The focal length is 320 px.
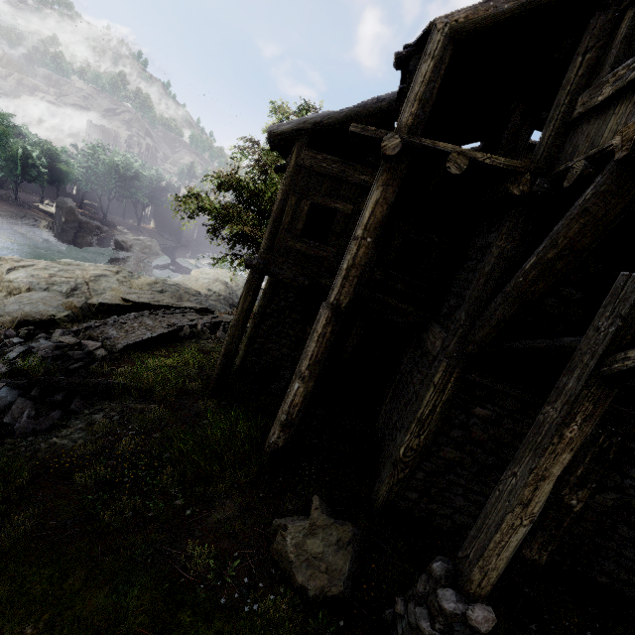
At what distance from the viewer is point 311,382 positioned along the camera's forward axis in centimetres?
600

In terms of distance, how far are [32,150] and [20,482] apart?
54736mm

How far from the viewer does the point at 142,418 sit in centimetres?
721

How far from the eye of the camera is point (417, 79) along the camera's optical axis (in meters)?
4.84

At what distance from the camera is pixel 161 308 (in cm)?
1756

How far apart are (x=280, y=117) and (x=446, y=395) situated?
14.5 meters

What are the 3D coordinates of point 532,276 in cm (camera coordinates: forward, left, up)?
(381, -258, 49)

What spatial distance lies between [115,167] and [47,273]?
139ft

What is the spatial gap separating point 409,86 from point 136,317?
13.5 meters

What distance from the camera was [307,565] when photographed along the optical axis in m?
4.40

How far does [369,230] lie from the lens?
527 centimetres

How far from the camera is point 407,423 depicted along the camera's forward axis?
5.70m

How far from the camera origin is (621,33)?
391 cm

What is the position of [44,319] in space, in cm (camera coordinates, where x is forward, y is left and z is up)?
(1201, 1034, -9)

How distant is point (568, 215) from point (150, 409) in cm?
883

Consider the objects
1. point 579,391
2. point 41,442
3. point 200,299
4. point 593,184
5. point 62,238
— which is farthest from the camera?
point 62,238

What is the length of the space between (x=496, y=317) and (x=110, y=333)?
13.0 meters

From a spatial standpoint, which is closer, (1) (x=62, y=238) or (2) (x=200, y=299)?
(2) (x=200, y=299)

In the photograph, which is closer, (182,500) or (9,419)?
(182,500)

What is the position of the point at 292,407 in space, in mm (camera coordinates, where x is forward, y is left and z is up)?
(6074, 484, -1718)

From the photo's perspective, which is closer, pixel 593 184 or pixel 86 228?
pixel 593 184

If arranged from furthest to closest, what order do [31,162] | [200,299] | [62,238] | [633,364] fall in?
1. [31,162]
2. [62,238]
3. [200,299]
4. [633,364]

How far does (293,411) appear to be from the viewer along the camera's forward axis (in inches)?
240
